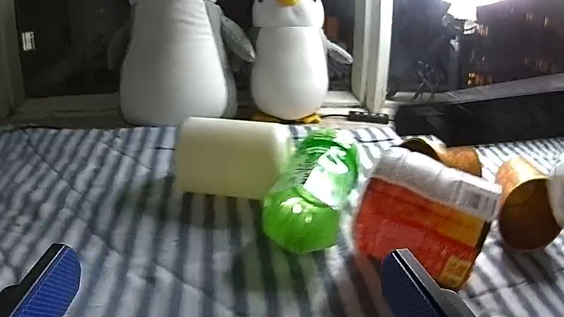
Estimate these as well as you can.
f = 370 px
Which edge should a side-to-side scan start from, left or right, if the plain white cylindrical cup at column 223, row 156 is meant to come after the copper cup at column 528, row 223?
Right.

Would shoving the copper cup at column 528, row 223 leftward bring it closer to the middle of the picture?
Yes.

